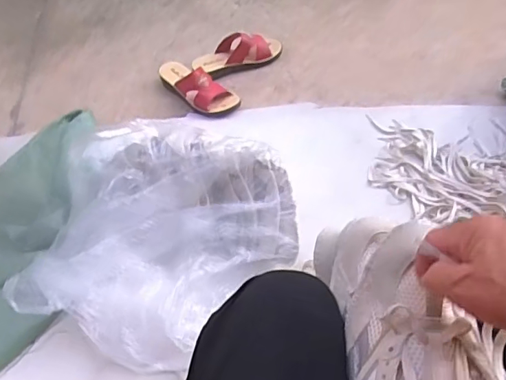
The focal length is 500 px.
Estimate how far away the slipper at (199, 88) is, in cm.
116.9
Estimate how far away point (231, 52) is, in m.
1.188
